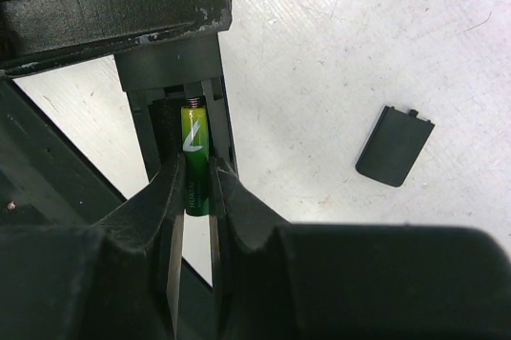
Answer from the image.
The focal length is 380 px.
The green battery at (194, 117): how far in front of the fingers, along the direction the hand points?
about 1.0 centimetres
